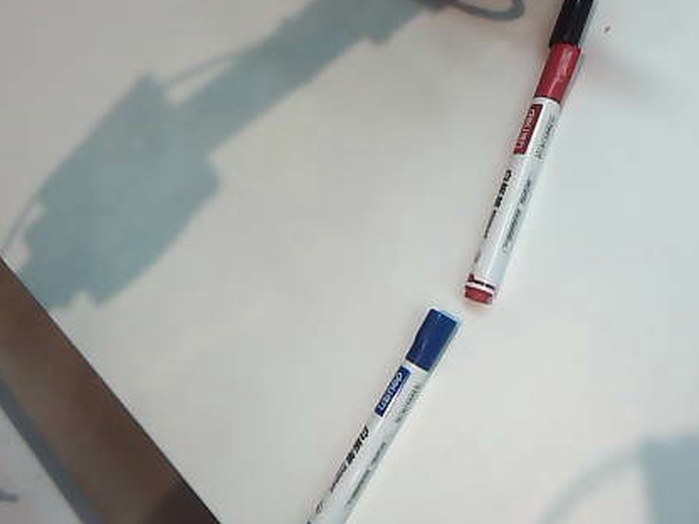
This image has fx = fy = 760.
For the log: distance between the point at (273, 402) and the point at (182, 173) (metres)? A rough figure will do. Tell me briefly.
It comes to 0.16 meters.
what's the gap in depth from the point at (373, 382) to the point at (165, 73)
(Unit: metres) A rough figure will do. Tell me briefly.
Estimated 0.10 meters.
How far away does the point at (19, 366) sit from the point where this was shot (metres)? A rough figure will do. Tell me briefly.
Maybe 1.51 meters.
